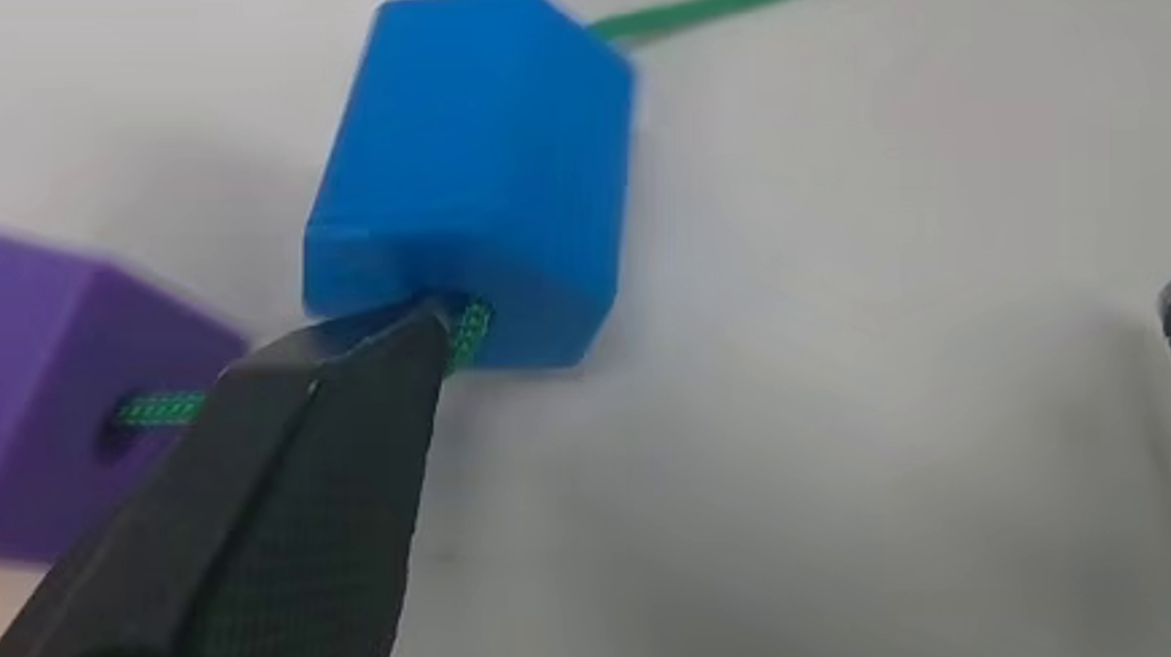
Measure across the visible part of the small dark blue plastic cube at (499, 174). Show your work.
True size ≈ 3.0 cm
Edges: (340, 126), (624, 212)
Size in pixels = sqrt((624 - 340)^2 + (212 - 126)^2) = 297 px
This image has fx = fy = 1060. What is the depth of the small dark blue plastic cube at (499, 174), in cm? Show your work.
Distance = focal length * true size / size in pixels = 1060 * 3.0 / 297 = 10.7 cm
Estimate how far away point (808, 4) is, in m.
0.14
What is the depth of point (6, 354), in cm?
9.7
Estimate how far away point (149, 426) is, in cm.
10.9
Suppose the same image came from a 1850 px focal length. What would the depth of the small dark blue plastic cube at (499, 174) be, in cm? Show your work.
Distance = focal length * true size / size in pixels = 1850 * 3.0 / 297 = 18.7 cm
